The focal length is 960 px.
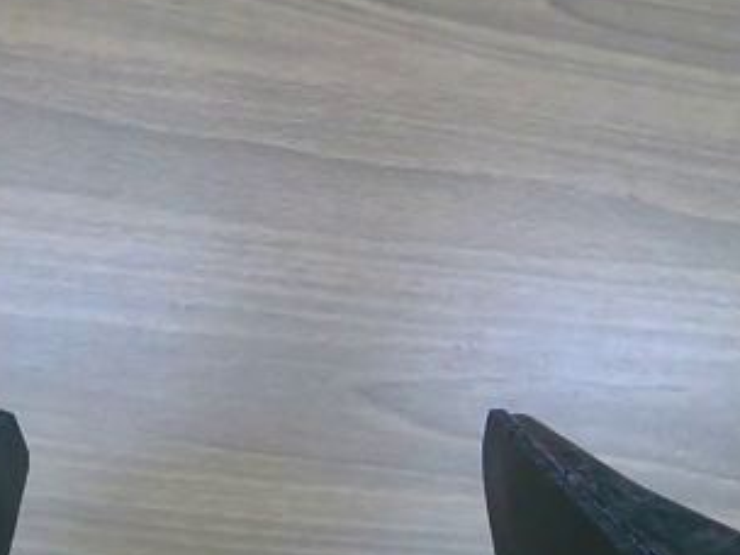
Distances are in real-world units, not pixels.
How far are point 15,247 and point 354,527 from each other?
0.474 ft

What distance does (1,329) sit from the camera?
0.980 ft

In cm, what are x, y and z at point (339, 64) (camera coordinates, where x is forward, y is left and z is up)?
(33.3, 1.1, 7.3)

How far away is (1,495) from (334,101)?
0.727 feet

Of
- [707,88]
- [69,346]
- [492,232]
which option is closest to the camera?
[69,346]

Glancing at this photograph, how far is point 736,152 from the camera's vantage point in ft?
1.180

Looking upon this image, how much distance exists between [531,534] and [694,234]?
0.833ft

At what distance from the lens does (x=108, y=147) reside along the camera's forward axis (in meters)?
0.313

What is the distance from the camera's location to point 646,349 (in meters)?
0.343

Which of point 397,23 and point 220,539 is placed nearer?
point 220,539

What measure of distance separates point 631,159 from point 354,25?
0.110 m

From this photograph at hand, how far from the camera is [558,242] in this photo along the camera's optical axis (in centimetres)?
34.2

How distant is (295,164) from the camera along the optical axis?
1.068 feet

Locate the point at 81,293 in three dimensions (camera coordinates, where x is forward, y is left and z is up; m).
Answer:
(0.305, 0.095, -0.005)

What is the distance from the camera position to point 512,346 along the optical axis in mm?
333

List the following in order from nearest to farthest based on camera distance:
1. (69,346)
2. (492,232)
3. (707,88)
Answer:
1. (69,346)
2. (492,232)
3. (707,88)

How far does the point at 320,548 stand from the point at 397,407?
0.054 metres

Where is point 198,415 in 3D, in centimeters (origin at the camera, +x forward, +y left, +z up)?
(30.8, 5.7, -4.5)

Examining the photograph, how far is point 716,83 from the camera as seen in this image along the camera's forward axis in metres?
0.362

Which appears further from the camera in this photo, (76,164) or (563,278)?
(563,278)

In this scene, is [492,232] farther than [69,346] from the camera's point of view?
Yes

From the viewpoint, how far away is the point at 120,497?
30.0cm

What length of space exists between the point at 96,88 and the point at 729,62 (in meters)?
0.228
